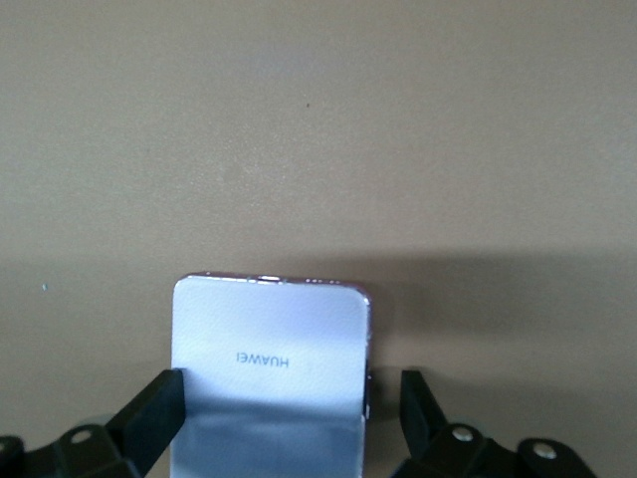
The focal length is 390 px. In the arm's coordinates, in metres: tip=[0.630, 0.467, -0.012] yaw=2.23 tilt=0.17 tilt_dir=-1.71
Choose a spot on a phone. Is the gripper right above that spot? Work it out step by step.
Phone: pixel (270, 358)
Where the gripper would land: (295, 380)
Error right in the image ~ -0.006 m
Error up in the image ~ 0.016 m
Image right, in the arm's axes = (cos(yaw), sin(yaw)) = (cos(2.23), sin(2.23)) = (-0.612, 0.790)
Image up, in the arm's axes = (-sin(yaw), cos(yaw)) = (-0.790, -0.612)
Move = error right * image right + error up * image up = -0.006 * (-0.612, 0.790) + 0.016 * (-0.790, -0.612) = (-0.009, -0.015) m
New position = tip + move = (0.630, 0.467) + (-0.009, -0.015) = (0.621, 0.452) m
Distance to move = sqrt((-0.009)**2 + (-0.015)**2) = 0.017 m
Lined up (within 0.02 m)? 0.017 < 0.02, so yes
